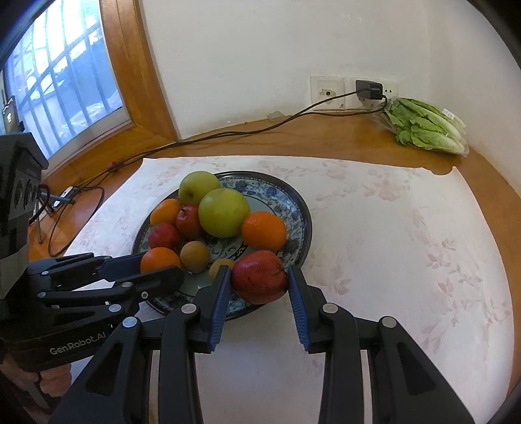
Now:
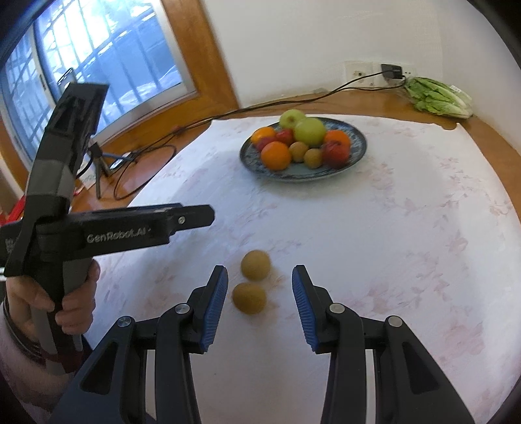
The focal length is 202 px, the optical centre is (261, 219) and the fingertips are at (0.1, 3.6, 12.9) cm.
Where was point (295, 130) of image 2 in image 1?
[200, 210]
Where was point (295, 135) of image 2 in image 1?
[200, 218]
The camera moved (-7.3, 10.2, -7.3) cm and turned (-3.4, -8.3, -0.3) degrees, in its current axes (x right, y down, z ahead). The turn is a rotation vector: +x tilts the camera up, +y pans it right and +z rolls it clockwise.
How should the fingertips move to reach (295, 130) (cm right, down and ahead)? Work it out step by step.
Match in image 1: (200, 210)
Lens distortion: too large to triangulate
Estimated depth: about 24.4 cm
Right of the camera: about 4.4 cm
Down from the camera: about -11.7 cm
Offset = (right, down, depth) - fingertips = (4.4, -11.7, 24.4) - (0.1, 3.6, 12.9) = (4.3, -15.3, 11.5) cm
Would the fingertips close on that exact spot? no
